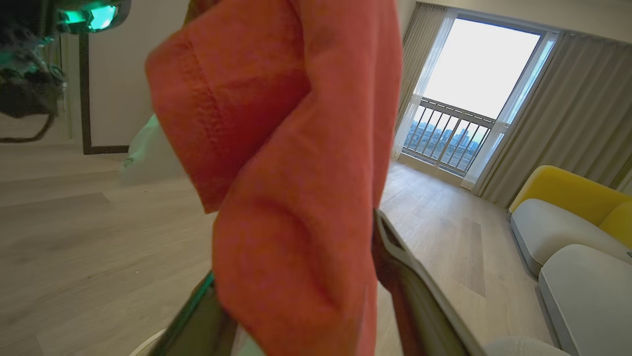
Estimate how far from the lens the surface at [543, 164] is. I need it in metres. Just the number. 2.886
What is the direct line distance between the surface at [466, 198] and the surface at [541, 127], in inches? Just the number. 48.7
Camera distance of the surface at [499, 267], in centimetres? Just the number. 145.5
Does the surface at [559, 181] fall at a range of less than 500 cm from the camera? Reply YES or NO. YES
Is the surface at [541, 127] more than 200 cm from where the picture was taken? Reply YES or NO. YES
